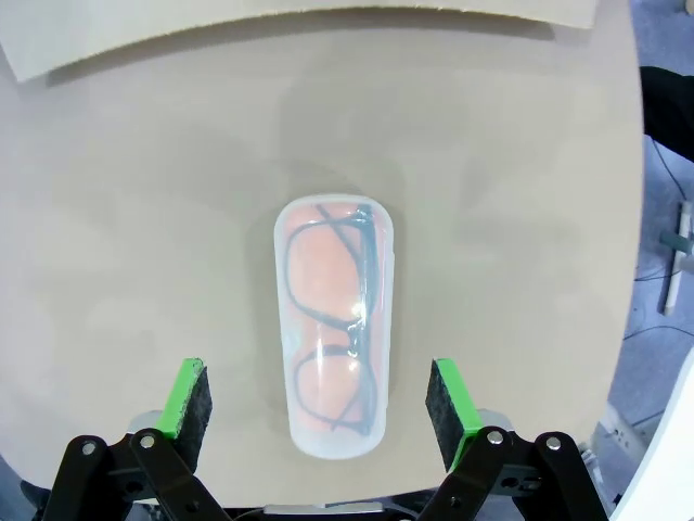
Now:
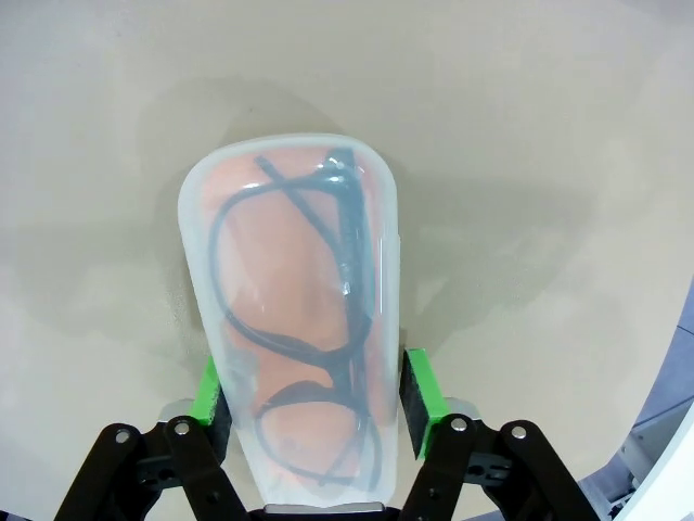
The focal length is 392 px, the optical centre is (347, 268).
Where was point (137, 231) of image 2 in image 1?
[236, 253]
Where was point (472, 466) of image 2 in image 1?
on the gripper
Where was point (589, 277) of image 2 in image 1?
[536, 274]
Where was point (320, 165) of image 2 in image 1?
[352, 212]
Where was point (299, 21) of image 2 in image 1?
[333, 125]
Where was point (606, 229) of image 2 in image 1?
[545, 240]
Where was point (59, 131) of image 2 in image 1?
[181, 189]
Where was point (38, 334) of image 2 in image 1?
[151, 326]
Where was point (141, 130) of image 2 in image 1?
[240, 191]
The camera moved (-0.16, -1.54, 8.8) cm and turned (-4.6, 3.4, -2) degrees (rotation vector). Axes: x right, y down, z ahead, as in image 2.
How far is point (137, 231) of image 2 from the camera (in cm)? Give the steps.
Same point in image 1: (236, 253)
Lens distortion: too large to triangulate
Depth by eye ~ 12.5 cm
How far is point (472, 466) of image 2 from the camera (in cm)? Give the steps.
Same point in image 1: it moves with the camera, so can't triangulate
Depth by eye ~ 9.6 cm
